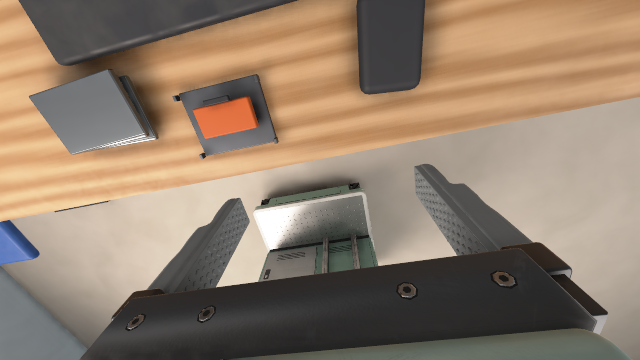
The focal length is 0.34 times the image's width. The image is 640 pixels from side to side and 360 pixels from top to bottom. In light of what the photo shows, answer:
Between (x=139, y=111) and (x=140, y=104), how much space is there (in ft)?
0.038

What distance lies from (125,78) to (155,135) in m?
0.092

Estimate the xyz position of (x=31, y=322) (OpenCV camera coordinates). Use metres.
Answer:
(-2.165, 1.070, 1.768)

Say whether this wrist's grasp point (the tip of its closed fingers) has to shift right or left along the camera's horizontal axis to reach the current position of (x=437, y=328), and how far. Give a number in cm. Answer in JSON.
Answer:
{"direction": "right", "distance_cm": 1.9}

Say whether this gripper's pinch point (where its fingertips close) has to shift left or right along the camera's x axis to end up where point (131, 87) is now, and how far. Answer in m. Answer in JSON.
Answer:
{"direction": "left", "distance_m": 0.302}

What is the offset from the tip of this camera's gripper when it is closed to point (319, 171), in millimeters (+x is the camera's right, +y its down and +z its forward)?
(-7, -55, 1104)

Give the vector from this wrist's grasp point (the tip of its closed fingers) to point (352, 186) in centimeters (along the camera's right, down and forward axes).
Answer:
(16.3, 2.3, 106.1)

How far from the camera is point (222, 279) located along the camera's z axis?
163.5 centimetres

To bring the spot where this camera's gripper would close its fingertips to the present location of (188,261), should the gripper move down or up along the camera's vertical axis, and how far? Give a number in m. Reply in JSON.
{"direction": "down", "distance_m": 0.026}

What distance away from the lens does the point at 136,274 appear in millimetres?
1649

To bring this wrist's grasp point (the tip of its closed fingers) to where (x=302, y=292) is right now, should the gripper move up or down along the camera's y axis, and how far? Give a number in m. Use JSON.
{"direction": "down", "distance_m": 0.019}

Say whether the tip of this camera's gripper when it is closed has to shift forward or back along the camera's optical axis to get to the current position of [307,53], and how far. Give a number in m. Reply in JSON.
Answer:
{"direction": "forward", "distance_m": 0.205}

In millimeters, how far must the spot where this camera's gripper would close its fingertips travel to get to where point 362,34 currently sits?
274

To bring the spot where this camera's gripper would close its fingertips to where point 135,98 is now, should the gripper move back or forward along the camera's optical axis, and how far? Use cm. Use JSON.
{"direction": "forward", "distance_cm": 22.5}

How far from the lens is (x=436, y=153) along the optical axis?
118.7 cm

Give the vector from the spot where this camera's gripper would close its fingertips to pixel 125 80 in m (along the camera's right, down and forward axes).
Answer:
(-0.306, -0.165, 0.214)

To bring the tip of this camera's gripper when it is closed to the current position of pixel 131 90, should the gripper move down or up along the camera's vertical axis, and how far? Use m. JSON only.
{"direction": "up", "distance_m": 0.152}

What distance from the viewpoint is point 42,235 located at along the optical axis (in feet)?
5.023

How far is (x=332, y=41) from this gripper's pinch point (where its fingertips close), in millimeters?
292
